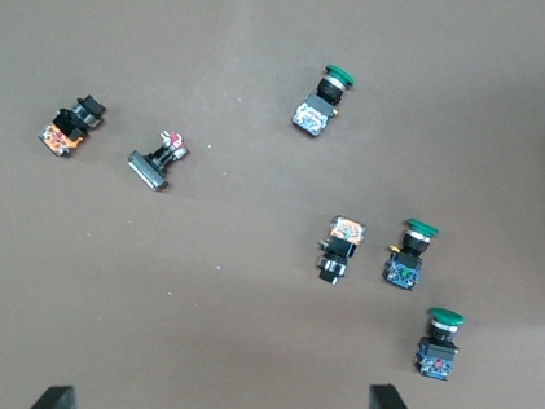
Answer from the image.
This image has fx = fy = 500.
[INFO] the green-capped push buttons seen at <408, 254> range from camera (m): 0.583
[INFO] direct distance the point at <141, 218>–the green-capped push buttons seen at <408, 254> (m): 0.317
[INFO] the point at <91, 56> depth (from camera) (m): 0.592
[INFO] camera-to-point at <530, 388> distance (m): 0.608
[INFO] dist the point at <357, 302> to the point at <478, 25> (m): 0.354
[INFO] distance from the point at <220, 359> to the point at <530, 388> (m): 0.378
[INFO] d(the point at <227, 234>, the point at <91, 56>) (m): 0.267
